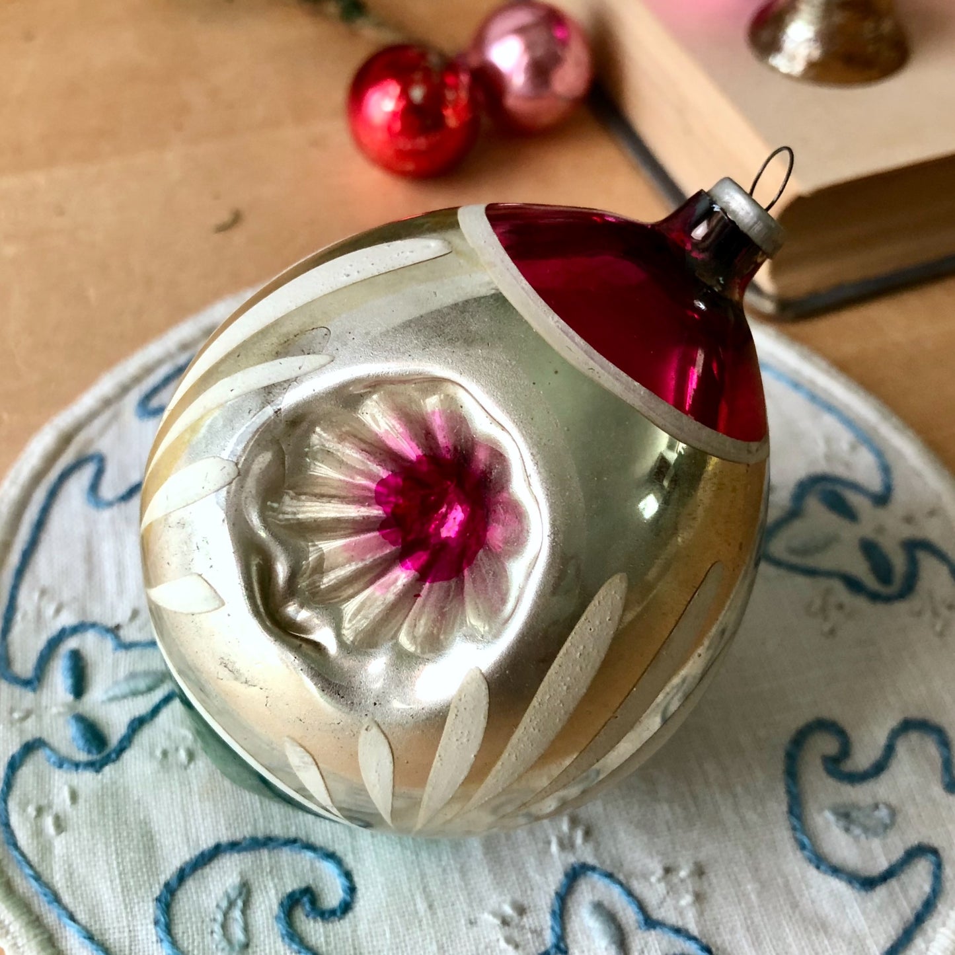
**Question:** The pink flower center: how wide in m?
**Answer:** 0.013 m

**Question:** The ornament indent flower: how wide?
a: 0.048 m b: 0.027 m
**Answer:** b

**Question:** The vintage glass christmas ornament at column 462, row 509: how wide?
a: 0.125 m b: 0.059 m c: 0.028 m
**Answer:** b

**Question:** In three-dimensional space, how far apart are the pink flower center at column 435, row 515 and the vintage glass christmas ornament at column 462, row 509 in m?
**Answer:** 0.003 m

